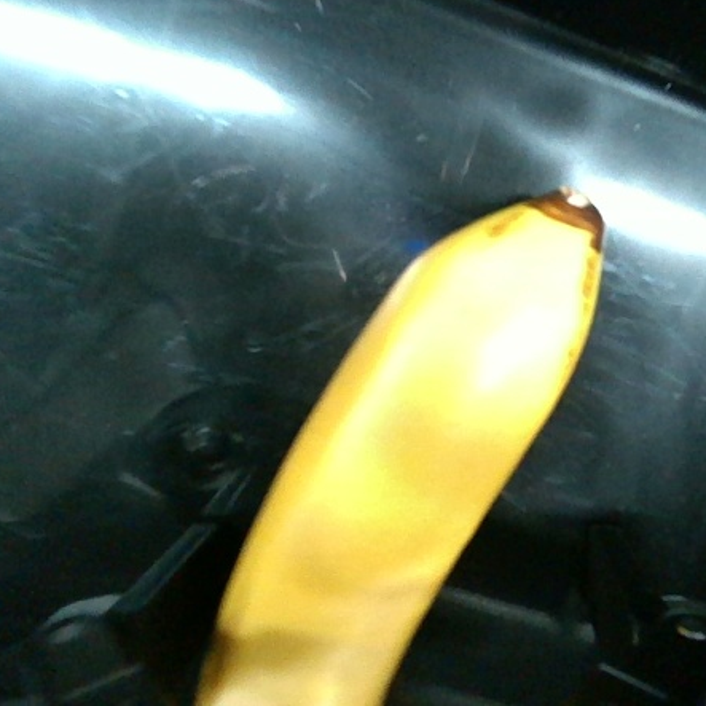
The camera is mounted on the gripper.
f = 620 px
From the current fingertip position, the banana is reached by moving 0.7 cm to the right, 5.4 cm up and 6.1 cm back.
